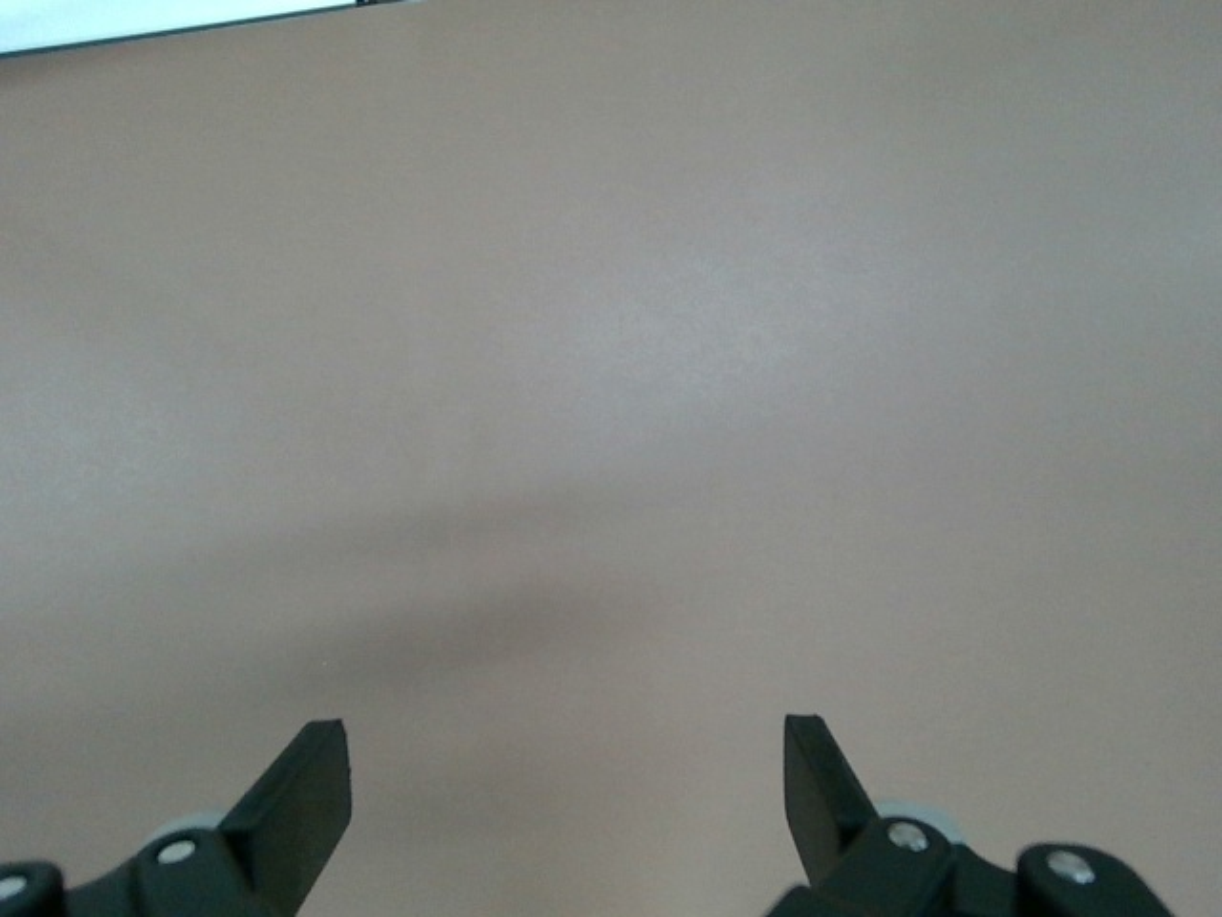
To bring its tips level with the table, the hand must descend 435 mm.
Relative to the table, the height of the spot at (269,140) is 0 mm.
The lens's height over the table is 594 mm.
